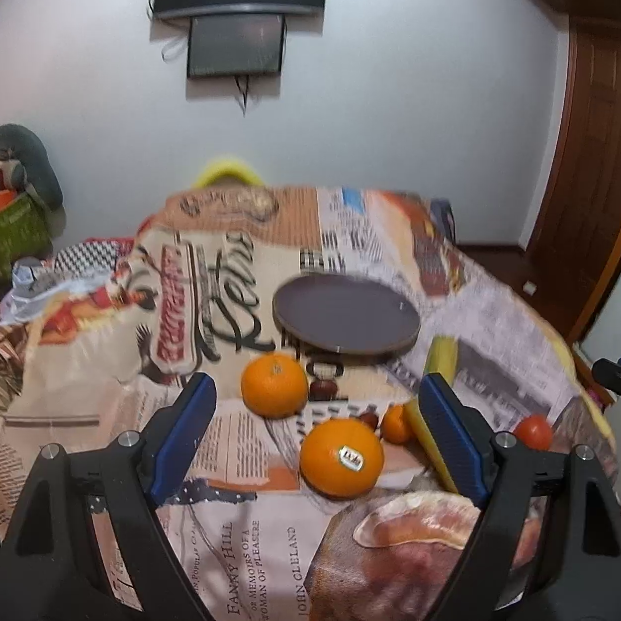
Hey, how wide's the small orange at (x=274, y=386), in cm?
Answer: 6.2 cm
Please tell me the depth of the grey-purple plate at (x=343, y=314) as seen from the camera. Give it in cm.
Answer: 40.7 cm
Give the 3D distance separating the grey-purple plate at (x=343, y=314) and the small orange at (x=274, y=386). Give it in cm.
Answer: 17.3 cm
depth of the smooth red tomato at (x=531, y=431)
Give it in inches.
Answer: 9.1 in
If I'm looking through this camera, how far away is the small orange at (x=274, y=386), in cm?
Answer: 26.0 cm
